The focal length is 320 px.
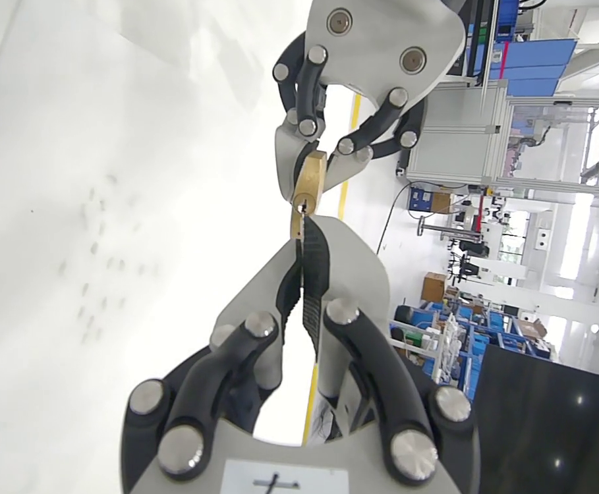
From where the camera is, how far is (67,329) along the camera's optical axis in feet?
0.67

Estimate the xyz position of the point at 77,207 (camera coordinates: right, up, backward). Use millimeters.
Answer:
(-144, 26, -193)

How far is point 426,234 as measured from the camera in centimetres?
487.0

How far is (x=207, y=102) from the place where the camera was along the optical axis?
0.26 m

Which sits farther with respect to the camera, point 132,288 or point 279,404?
point 279,404

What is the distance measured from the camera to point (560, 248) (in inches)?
203.31

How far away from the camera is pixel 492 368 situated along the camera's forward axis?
191.3cm

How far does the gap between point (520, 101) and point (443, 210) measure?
49.83 inches

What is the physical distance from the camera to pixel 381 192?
2.95 meters

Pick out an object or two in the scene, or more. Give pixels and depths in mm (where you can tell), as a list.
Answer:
- padlock (310, 180): 145 mm
- key (297, 226)

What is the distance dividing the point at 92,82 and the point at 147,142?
0.05m

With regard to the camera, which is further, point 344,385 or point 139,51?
point 139,51

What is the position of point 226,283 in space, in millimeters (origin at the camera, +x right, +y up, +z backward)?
(-76, -38, -328)

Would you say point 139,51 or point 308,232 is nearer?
point 308,232

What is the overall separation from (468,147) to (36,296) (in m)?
3.50

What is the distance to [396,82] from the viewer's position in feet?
0.48

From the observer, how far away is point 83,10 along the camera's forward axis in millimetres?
173

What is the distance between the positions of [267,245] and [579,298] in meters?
6.39
